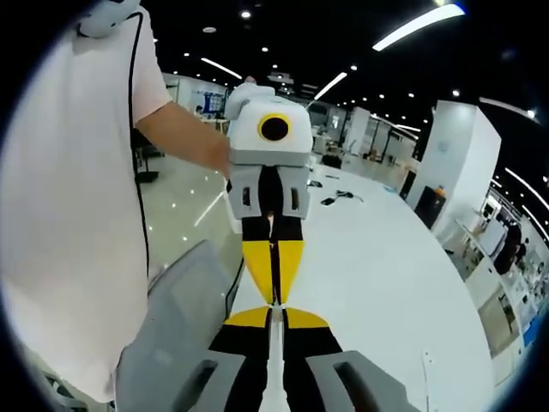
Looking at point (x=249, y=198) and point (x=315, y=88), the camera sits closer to point (x=249, y=198).
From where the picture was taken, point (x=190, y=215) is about 2.15 meters away.
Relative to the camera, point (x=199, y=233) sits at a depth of 1.91 meters.
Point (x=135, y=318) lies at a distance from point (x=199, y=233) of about 1.86 meters.
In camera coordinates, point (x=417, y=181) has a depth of 2.51 meters.
